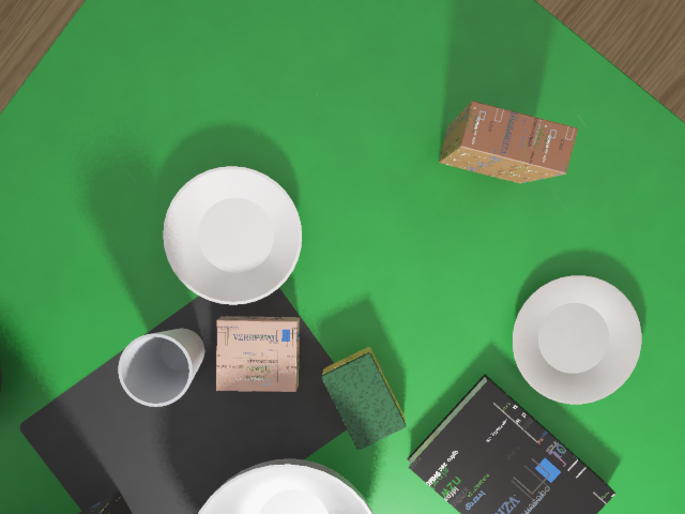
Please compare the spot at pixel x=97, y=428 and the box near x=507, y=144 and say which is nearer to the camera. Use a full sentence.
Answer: Between the spot at pixel x=97, y=428 and the box near x=507, y=144, the lens is nearest to the box near x=507, y=144.
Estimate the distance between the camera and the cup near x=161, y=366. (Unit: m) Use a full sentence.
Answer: The distance between the camera and the cup near x=161, y=366 comes out to 0.731 metres.
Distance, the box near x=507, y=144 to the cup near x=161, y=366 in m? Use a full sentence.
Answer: In the real scene, the box near x=507, y=144 and the cup near x=161, y=366 are separated by 0.432 metres, point to point.
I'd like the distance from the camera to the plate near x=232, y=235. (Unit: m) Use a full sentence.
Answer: In this image, the depth of the plate near x=232, y=235 is roughly 0.732 metres.
